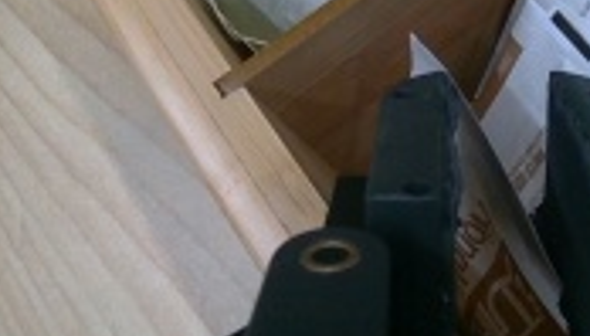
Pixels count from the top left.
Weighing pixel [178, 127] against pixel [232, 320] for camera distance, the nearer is pixel [178, 127].
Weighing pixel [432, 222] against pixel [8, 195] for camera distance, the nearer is pixel [432, 222].
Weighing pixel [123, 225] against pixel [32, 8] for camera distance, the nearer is pixel [123, 225].
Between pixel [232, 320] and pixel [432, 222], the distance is 11.7 cm.
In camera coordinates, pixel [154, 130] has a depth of 20.1 cm.
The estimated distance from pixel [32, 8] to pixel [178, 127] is 13.4 cm.
